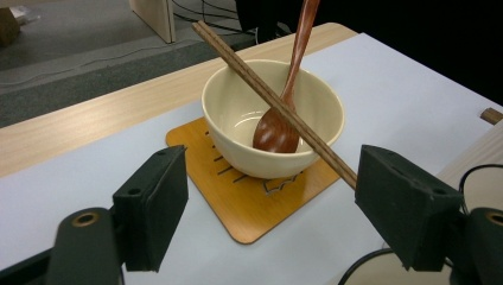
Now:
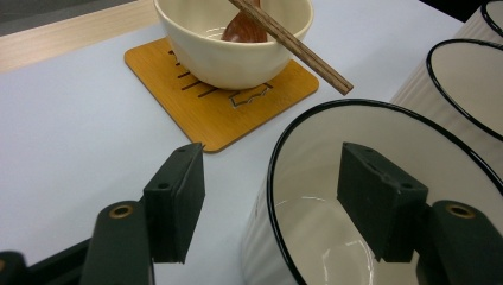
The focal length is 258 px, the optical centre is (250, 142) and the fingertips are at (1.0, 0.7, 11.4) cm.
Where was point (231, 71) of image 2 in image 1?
[267, 170]
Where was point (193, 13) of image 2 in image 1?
[230, 103]
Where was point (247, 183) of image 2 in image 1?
[282, 277]
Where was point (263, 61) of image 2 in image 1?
[294, 160]
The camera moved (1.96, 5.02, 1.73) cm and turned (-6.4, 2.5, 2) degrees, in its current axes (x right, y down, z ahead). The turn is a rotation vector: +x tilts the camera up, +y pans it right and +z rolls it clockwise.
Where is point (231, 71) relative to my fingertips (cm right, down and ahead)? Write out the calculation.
Same point in image 1: (267, 170)
Lens distortion: small
Corrected for the turn = (267, 170) rotated by (6.4, -2.5, -2) degrees = (256, 141)
Disparity in y = 141 - 71 = 70 px
Pixels from centre = 141 - 142 = -1 px
Depth = (focal length * move down - pixels from centre * move ahead) / disparity = (258 * 5.02 - (-1) * 1.73) / 70 = (1295.16 - (-1.73)) / 70 = 1296.89 / 70 = 18.5 cm
Right of the camera = (x - centre x) * depth / focal length = (231 - 250) * 18.5 / 258 = -1.4 cm
Down from the camera = (y - centre y) * depth / focal length = (71 - 142) * 18.5 / 258 = -5.1 cm
Offset = (right, down, depth) - fingertips = (-1.4, -5.1, 18.5) - (1.0, 0.7, 11.4) = (-2.4, -5.8, 7.1) cm
Between the fingers? no
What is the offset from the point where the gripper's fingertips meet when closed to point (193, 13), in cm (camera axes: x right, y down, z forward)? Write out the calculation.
Same point in image 1: (230, 103)
Lens distortion: small
Corrected for the turn = (230, 103) rotated by (6.4, -2.5, -2) degrees = (216, 74)
Disparity in y = 74 - 13 = 61 px
Pixels from centre = 74 - 142 = -68 px
Depth = (focal length * move down - pixels from centre * move ahead) / disparity = (258 * 5.02 - (-68) * 1.73) / 61 = (1295.16 - (-117.64)) / 61 = 1412.8 / 61 = 23.2 cm
Right of the camera = (x - centre x) * depth / focal length = (193 - 250) * 23.2 / 258 = -5.1 cm
Down from the camera = (y - centre y) * depth / focal length = (13 - 142) * 23.2 / 258 = -11.6 cm
Offset = (right, down, depth) - fingertips = (-5.1, -11.6, 23.2) - (1.0, 0.7, 11.4) = (-6.1, -12.3, 11.8) cm
Between the fingers? no
